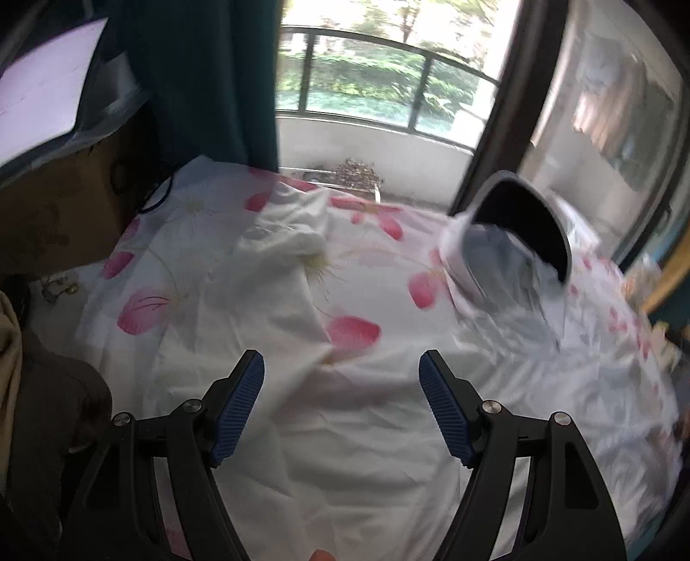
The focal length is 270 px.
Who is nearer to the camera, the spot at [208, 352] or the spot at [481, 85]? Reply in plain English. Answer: Comparing how far the spot at [208, 352] and the spot at [481, 85] are from the camera, the nearer is the spot at [208, 352].
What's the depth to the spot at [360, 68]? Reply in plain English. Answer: The distance between the camera and the spot at [360, 68] comes out to 1.26 m.
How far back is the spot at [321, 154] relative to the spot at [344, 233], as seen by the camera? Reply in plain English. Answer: Seen from the camera, the spot at [321, 154] lies further off than the spot at [344, 233] by about 1.31 m.
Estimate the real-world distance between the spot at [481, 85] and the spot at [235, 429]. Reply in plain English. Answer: The real-world distance between the spot at [481, 85] and the spot at [235, 429] is approximately 2.13 m.
